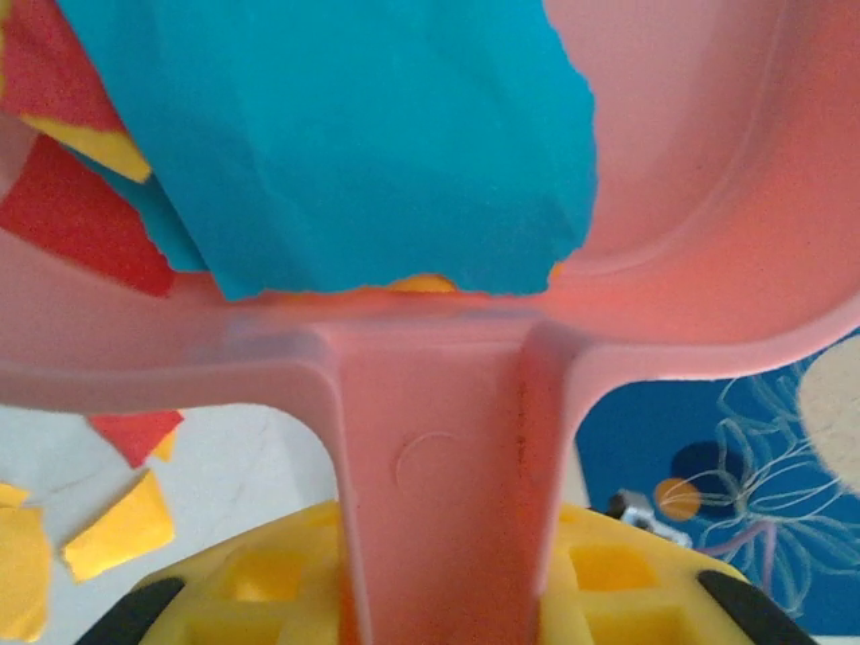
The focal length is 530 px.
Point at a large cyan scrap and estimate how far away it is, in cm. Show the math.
Location: (351, 135)
Endpoints: (141, 149), (595, 149)
Size in pixels = 595 - 141 = 454 px
True size ≈ 6.4 cm
Depth = focal length × true size / size in pixels = 530 × 6.4 / 454 = 7.5 cm
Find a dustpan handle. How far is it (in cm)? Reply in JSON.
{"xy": [437, 458], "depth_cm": 6.5}
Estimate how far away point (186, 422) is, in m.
0.42
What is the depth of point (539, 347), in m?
0.06
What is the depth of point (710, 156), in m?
0.09
